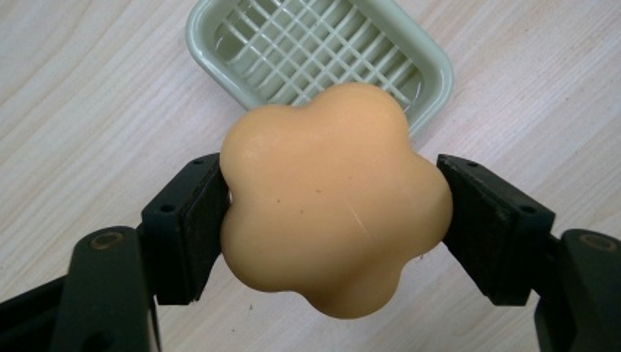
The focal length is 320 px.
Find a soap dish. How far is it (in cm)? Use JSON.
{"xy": [277, 47], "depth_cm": 17.3}
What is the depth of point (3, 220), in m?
0.196
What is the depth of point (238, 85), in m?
0.158
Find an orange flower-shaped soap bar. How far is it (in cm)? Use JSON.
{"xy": [341, 209], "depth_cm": 8.0}
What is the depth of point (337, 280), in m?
0.081
